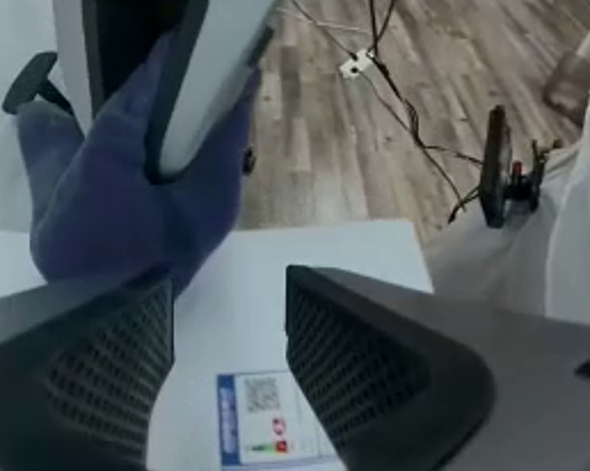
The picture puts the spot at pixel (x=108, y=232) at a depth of 11.0 centimetres.
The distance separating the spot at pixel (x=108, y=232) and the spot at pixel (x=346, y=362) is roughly 8.4 centimetres.
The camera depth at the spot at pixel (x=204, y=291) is 19.3 centimetres.
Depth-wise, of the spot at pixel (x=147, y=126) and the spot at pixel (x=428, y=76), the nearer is the spot at pixel (x=147, y=126).
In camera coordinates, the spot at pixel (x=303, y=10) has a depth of 181.0 centimetres.
